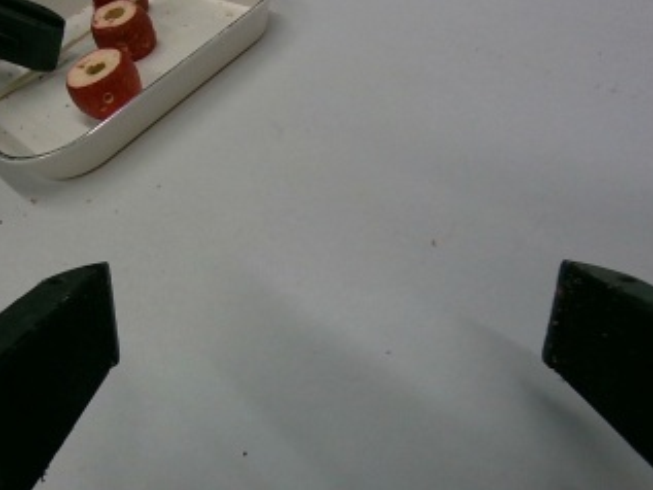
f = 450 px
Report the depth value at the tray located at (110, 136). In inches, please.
around 6.6 inches
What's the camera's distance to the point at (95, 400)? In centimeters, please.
around 11.8 centimeters
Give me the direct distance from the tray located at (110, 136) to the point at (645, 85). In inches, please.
around 7.6 inches
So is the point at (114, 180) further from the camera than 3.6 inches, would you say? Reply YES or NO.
YES
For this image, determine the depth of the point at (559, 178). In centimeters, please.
around 14.1 centimeters
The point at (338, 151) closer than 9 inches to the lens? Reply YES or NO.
YES
